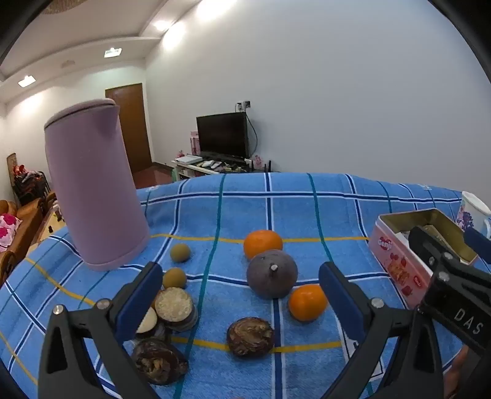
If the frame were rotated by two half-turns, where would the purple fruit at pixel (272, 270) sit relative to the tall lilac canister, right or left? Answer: right
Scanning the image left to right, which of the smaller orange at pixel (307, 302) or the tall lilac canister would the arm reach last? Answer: the smaller orange
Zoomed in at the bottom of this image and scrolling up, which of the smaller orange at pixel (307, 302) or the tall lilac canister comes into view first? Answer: the smaller orange
